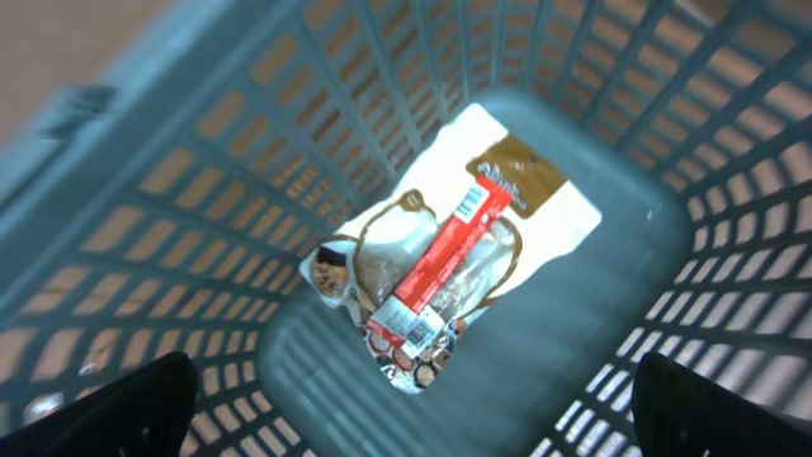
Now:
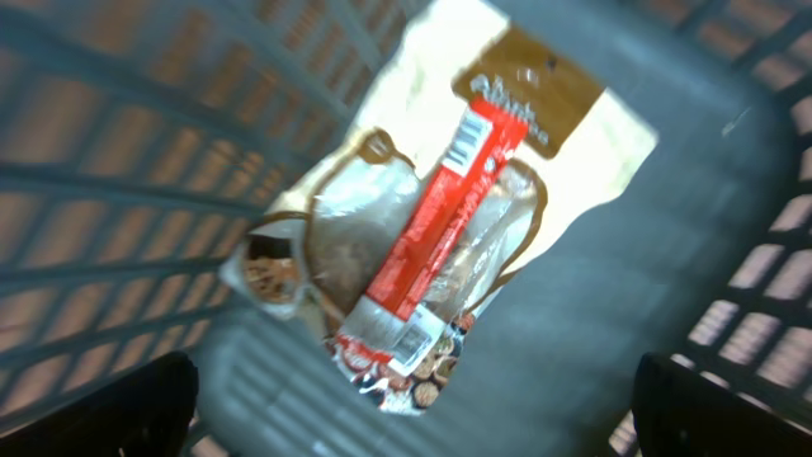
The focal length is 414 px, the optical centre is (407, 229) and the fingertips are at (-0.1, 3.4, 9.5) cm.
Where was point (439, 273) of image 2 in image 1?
[444, 285]
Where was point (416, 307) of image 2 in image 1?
[426, 307]
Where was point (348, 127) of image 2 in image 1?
[395, 186]
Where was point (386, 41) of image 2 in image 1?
[426, 134]
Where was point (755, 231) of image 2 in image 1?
[664, 283]
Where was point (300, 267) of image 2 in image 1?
[349, 273]
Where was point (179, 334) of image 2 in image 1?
[259, 307]
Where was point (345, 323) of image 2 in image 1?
[376, 312]
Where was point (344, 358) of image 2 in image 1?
[371, 340]
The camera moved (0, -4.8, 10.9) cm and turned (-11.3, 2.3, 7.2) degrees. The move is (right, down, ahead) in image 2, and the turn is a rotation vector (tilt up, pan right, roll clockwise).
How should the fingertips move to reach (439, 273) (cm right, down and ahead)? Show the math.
In image 1: (444, 285)
Lens distortion: small
With the camera's turn undone = (444, 285) rotated by (11.3, -2.3, -7.2) degrees = (429, 199)
Parallax in y = 199 - 273 = -74 px
Pixels from centre = 199 - 229 = -30 px
Depth = (focal length × move down - pixels from centre × move ahead) / parallax = (414 × (-4.8) - (-30) × 10.9) / (-74) = (-1987.2 - (-327)) / (-74) = -1660.2 / (-74) = 22.4 cm
Right of the camera = (x - centre x) × depth / focal length = (439 - 407) × 22.4 / 414 = 1.7 cm
Down from the camera = (y - centre y) × depth / focal length = (273 - 229) × 22.4 / 414 = 2.4 cm
Offset = (right, down, depth) - fingertips = (1.7, 2.4, 22.4) - (-0.1, 3.4, 9.5) = (1.8, -1.0, 12.9) cm
Between the fingers? no
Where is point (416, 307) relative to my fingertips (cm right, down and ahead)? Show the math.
In image 1: (426, 307)
Lens distortion: small
With the camera's turn undone = (426, 307) rotated by (11.3, -2.3, -7.2) degrees = (414, 223)
Parallax in y = 223 - 307 = -84 px
Pixels from centre = 223 - 229 = -6 px
Depth = (focal length × move down - pixels from centre × move ahead) / parallax = (414 × (-4.8) - (-6) × 10.9) / (-84) = (-1987.2 - (-65.4)) / (-84) = -1921.8 / (-84) = 22.9 cm
Right of the camera = (x - centre x) × depth / focal length = (416 - 407) × 22.9 / 414 = 0.5 cm
Down from the camera = (y - centre y) × depth / focal length = (307 - 229) × 22.9 / 414 = 4.3 cm
Offset = (right, down, depth) - fingertips = (0.5, 4.3, 22.9) - (-0.1, 3.4, 9.5) = (0.6, 0.9, 13.4) cm
Between the fingers? no
